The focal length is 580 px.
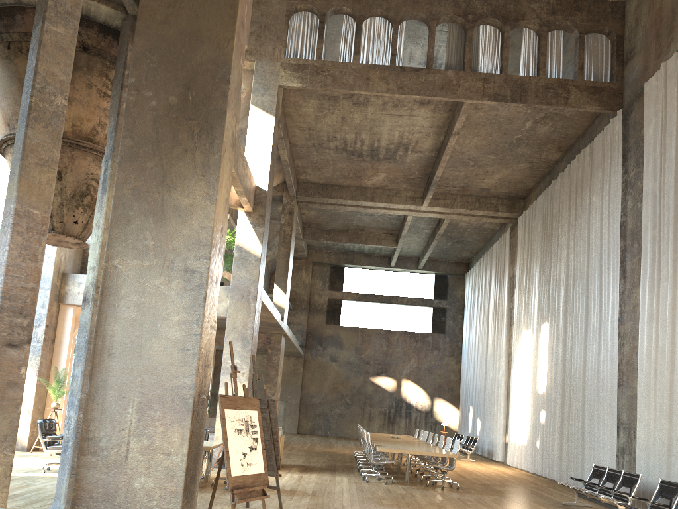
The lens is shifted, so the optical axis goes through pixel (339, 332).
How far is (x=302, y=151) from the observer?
18.3 m

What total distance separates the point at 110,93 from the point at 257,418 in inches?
207

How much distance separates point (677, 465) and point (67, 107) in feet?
35.9

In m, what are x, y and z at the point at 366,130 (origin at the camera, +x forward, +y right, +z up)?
(16.60, 0.78, 5.77)

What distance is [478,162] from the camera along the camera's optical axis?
18.0m

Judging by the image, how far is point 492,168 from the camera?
18.3 meters

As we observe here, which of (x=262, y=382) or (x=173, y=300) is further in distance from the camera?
(x=262, y=382)

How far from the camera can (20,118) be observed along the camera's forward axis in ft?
18.2

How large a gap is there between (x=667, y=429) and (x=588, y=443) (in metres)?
3.46

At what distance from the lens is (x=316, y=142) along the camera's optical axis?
57.8 feet

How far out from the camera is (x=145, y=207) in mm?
6062

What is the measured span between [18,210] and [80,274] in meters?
9.84

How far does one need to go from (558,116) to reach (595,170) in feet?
5.98

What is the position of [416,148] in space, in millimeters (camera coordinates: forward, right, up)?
(17418, 2309, 5536)

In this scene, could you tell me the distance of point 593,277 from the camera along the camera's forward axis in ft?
45.5

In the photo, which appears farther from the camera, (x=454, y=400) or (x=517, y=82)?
(x=454, y=400)

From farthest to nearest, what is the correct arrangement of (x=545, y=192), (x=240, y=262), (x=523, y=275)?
(x=523, y=275) → (x=545, y=192) → (x=240, y=262)

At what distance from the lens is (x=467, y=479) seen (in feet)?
47.4

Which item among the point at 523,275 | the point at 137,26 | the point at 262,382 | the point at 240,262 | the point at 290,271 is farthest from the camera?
the point at 262,382

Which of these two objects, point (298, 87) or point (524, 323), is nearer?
point (298, 87)

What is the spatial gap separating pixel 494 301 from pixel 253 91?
44.1 ft

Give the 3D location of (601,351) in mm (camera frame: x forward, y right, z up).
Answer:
(13191, 5951, -415)

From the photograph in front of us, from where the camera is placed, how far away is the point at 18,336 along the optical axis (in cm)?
527
